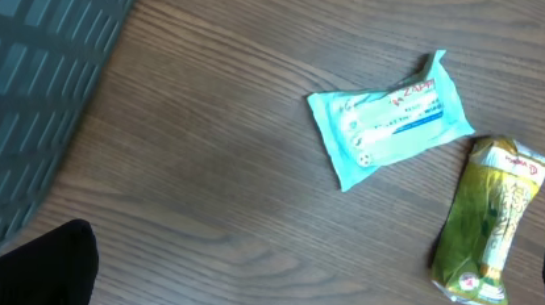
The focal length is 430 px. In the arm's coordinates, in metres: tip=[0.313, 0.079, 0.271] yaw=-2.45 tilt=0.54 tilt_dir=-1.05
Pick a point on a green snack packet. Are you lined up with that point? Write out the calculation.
Green snack packet: pixel (506, 170)
Going straight down, the gripper lands at: (279, 158)
Offset right in the image ~ 0.180 m
Offset up in the image ~ -0.006 m
Image right, in the arm's axes = (cos(yaw), sin(yaw)) = (cos(-2.45), sin(-2.45)) = (-0.770, -0.638)
Image up, in the arm's axes = (-sin(yaw), cos(yaw)) = (0.638, -0.770)
Move = offset right * image right + offset up * image up = 0.180 * (-0.770, -0.638) + (-0.006) * (0.638, -0.770) = (-0.142, -0.110) m
Goal = tip + move = (0.313, 0.079) + (-0.142, -0.110) = (0.171, -0.031) m
Distance to move = sqrt((-0.142)**2 + (-0.110)**2) = 0.180 m
Lined up (within 0.02 m)? 0.180 >= 0.02, so no
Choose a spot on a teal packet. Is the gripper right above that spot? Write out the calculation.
Teal packet: pixel (381, 125)
Going straight down, the gripper lands at: (279, 158)
Offset right in the image ~ 0.081 m
Offset up in the image ~ 0.029 m
Image right, in the arm's axes = (cos(yaw), sin(yaw)) = (cos(-2.45), sin(-2.45)) = (-0.770, -0.638)
Image up, in the arm's axes = (-sin(yaw), cos(yaw)) = (0.638, -0.770)
Move = offset right * image right + offset up * image up = 0.081 * (-0.770, -0.638) + 0.029 * (0.638, -0.770) = (-0.044, -0.074) m
Goal = tip + move = (0.313, 0.079) + (-0.044, -0.074) = (0.269, 0.005) m
Distance to move = sqrt((-0.044)**2 + (-0.074)**2) = 0.086 m
Lined up (within 0.02 m)? 0.086 >= 0.02, so no
